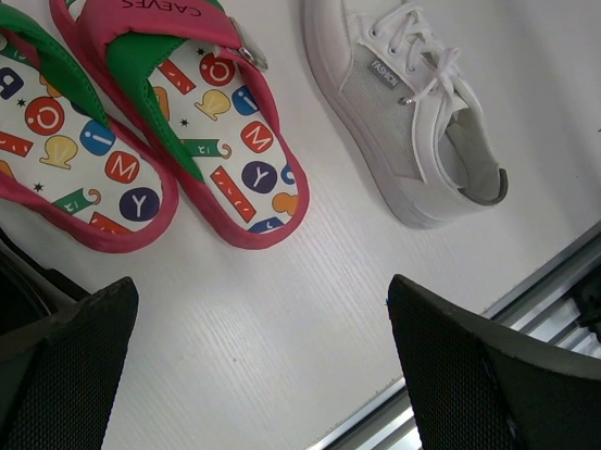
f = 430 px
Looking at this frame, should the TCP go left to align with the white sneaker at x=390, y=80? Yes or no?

No

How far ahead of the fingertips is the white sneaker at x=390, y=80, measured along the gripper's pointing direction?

21.1 cm

